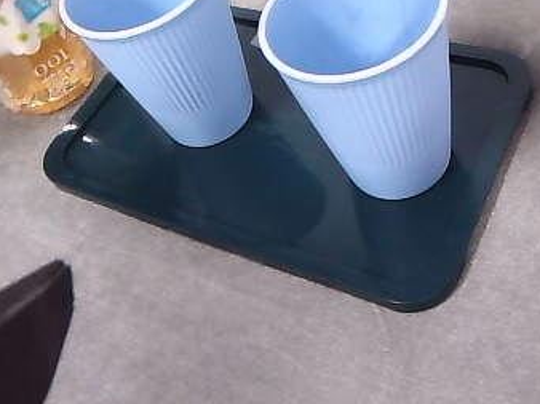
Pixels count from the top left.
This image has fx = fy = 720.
Between the cups at (152, 32) and the bottle at (34, 63), which would min() with key set to pixel x return, the bottle at (34, 63) or the cups at (152, 32)?

The bottle

Which side of the cups at (152, 32) would you tap to send it toward the middle of the picture, right or left?

Left

